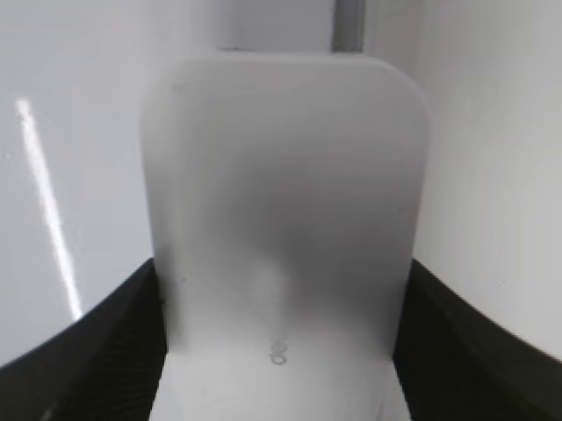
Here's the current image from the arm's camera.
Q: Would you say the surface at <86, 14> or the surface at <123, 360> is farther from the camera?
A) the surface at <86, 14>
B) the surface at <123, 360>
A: A) the surface at <86, 14>
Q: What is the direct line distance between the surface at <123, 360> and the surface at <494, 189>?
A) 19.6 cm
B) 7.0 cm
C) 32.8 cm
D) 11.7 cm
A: A) 19.6 cm
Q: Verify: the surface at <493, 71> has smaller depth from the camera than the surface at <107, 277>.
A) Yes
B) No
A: A) Yes
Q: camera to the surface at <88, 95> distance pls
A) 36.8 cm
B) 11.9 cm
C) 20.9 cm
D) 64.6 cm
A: C) 20.9 cm
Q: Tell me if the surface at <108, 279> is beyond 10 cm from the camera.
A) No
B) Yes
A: B) Yes
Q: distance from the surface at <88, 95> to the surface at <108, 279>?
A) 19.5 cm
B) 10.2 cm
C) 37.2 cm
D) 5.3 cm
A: B) 10.2 cm
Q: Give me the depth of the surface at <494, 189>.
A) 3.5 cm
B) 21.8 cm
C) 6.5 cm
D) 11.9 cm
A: B) 21.8 cm
